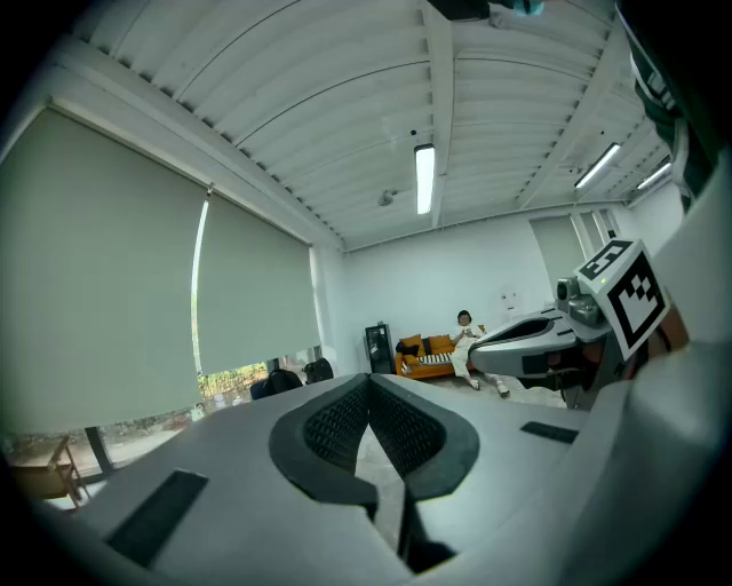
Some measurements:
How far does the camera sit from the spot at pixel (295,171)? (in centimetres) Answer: 203.1 cm
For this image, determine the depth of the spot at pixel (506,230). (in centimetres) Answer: 378.5 cm
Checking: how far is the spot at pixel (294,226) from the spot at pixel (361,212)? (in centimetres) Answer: 140.0 cm
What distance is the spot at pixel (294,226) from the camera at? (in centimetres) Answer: 272.4 cm
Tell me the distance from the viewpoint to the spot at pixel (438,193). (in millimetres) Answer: 2731 mm
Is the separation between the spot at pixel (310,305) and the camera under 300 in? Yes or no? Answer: Yes
